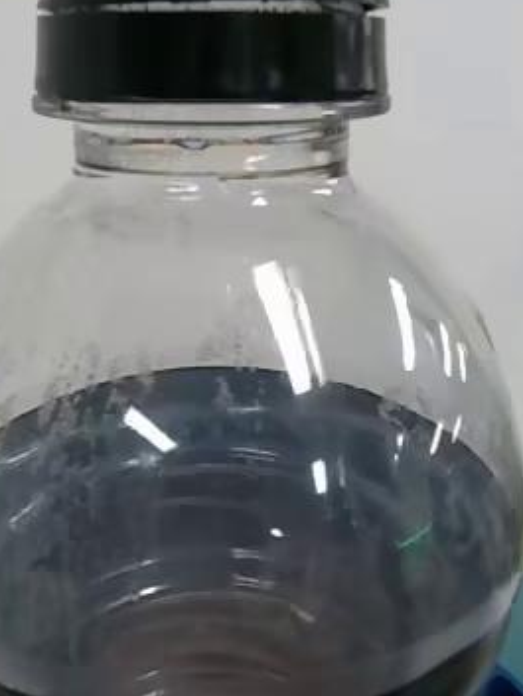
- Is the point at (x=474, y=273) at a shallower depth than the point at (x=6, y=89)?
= No.
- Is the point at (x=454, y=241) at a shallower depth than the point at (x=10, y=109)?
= No.
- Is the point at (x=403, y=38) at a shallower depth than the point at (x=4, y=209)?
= No.
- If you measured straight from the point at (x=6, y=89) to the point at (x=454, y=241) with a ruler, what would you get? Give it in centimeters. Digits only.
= 28.6
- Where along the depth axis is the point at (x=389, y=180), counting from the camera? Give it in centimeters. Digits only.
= 44.7
